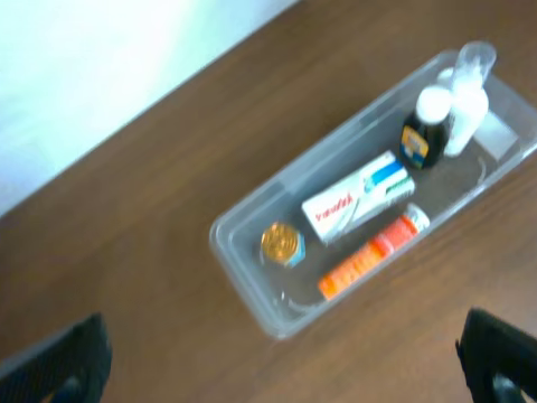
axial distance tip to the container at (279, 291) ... 26.9 cm
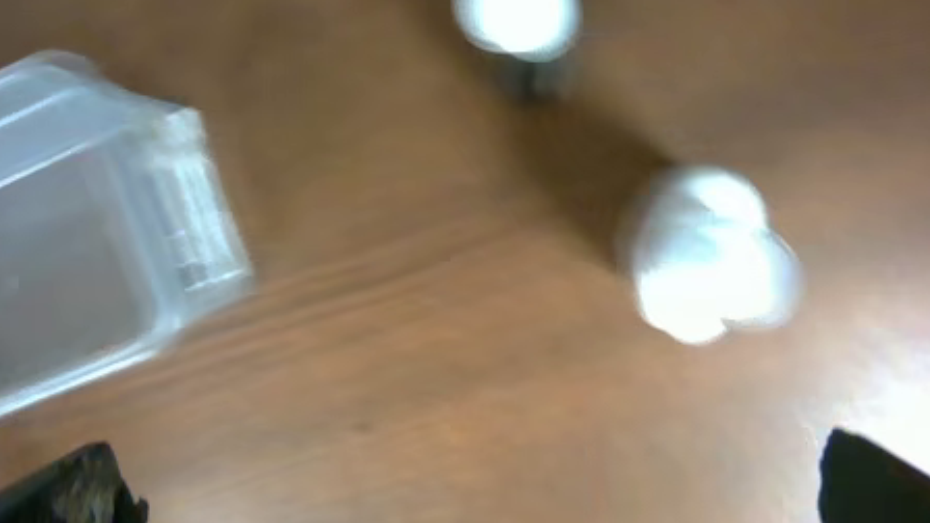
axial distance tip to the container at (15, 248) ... 28.6 cm
